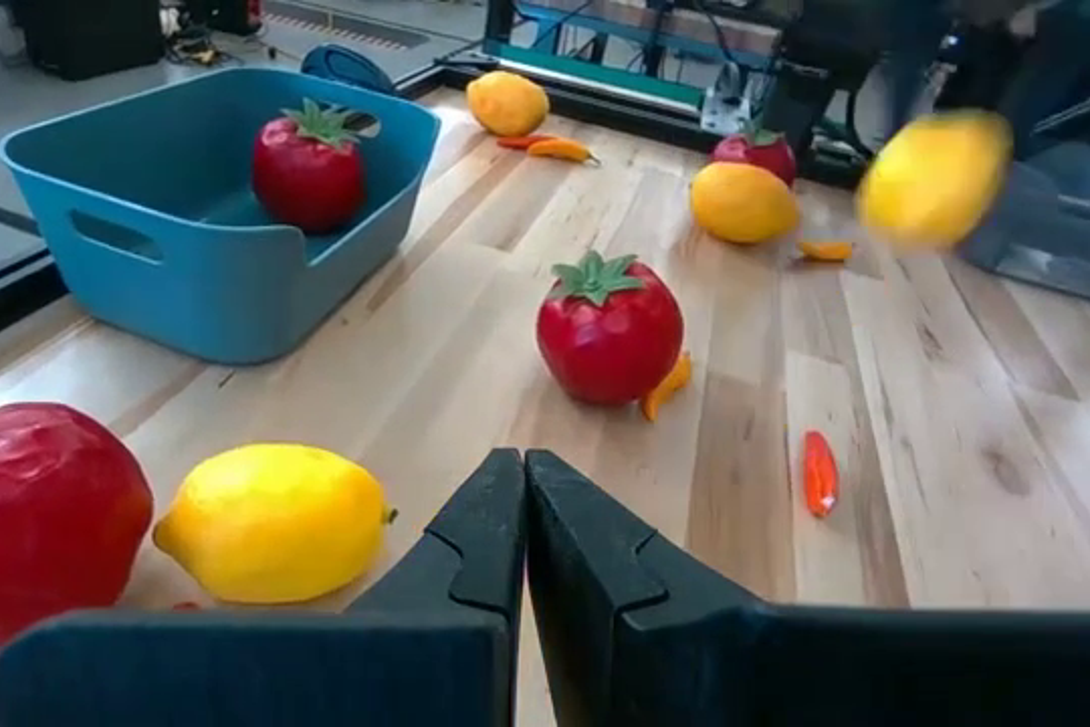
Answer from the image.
How far does the camera sit from the big red fruit (cm)?
Answer: 16.0
How far does the camera sit from the blue basket (cm)?
Answer: 40.3
How far does the camera sit from the lemon (cm)?
Answer: 19.2
How far does the camera sit from the tomato (cm)?
Answer: 28.3
Measure the width of the blue basket from the image. Give it in cm.
Answer: 20.5
